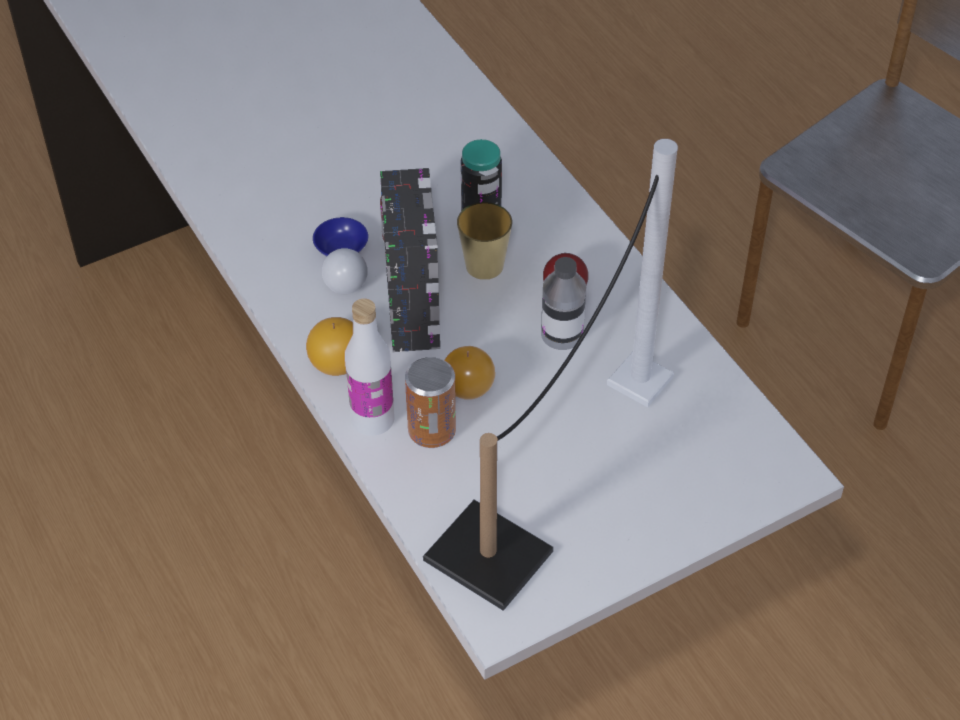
Measure the straight-line distance from the cup at (484, 238) to point (535, 121). (in centimetres)
165 cm

What depth does the camera see the bottle at (369, 373) at in centimetres?
224 cm

Where along the depth axis is point (388, 250), counting from the camera in centimetres?
227 cm

Can you tell me which is farther away, point (535, 121) or point (458, 551)?
point (535, 121)

Estimate the camera's range to the can at (430, 402). (in centimetres)
225 cm

What's the camera's distance to the cup at (484, 238) in centimetres?
254 cm

